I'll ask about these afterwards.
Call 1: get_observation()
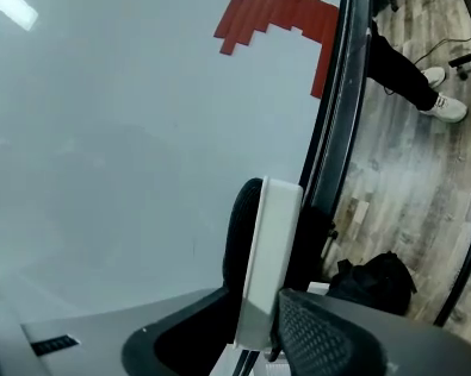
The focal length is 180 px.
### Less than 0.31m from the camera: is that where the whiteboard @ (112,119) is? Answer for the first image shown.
yes

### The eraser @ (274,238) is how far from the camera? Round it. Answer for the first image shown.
approx. 0.09m

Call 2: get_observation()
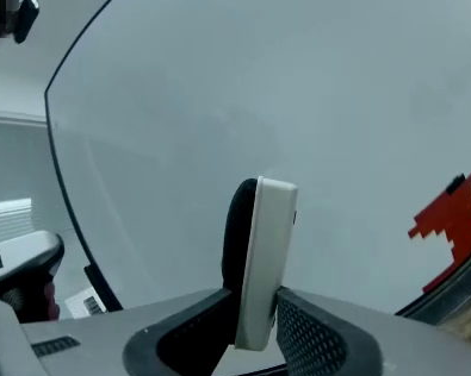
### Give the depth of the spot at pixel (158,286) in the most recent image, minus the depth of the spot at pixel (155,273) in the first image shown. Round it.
0.10m

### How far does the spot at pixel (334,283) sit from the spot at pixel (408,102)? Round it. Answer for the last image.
approx. 0.21m

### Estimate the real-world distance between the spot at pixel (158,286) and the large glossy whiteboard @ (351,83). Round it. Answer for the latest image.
approx. 0.35m

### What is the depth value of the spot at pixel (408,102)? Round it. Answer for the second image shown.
approx. 0.13m

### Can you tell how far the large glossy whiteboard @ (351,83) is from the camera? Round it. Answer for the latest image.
approx. 0.15m

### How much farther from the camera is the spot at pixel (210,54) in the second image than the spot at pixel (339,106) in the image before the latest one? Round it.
0.08m

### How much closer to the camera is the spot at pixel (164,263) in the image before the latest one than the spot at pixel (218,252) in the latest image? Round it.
0.06m

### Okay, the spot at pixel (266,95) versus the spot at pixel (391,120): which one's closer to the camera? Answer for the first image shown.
the spot at pixel (266,95)

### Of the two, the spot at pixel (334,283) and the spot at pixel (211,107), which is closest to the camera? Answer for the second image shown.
the spot at pixel (334,283)

